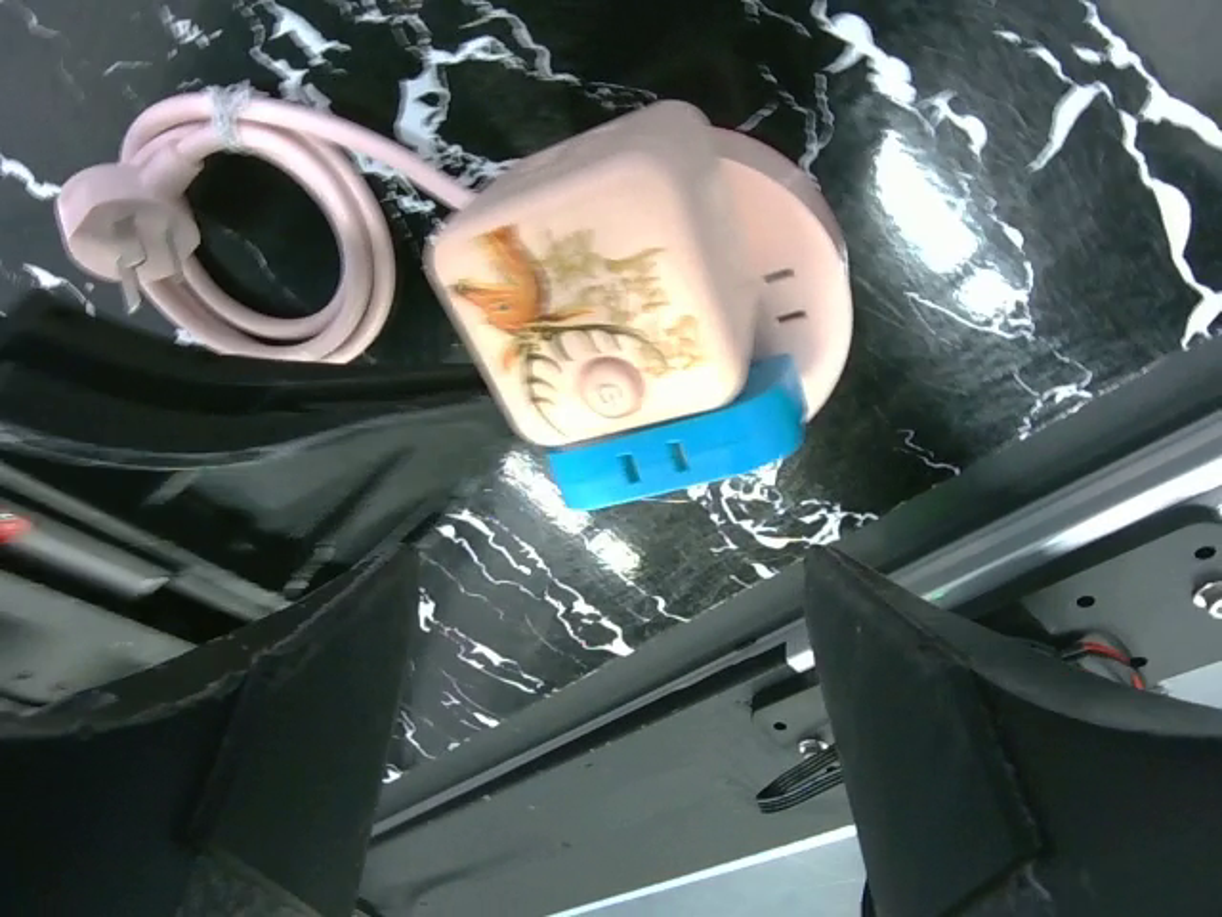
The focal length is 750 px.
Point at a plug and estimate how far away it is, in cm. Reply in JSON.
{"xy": [128, 234], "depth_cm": 22.9}
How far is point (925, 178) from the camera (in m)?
0.209
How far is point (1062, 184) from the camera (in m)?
0.204
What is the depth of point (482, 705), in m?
0.400
